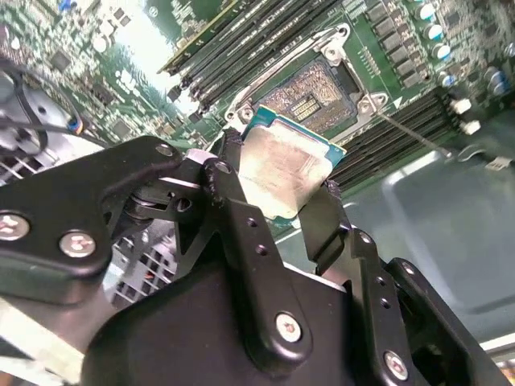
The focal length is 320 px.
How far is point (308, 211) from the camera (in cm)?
15.0
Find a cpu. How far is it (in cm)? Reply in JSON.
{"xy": [286, 173], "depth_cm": 14.4}
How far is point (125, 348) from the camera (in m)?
0.051
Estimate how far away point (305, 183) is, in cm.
14.8
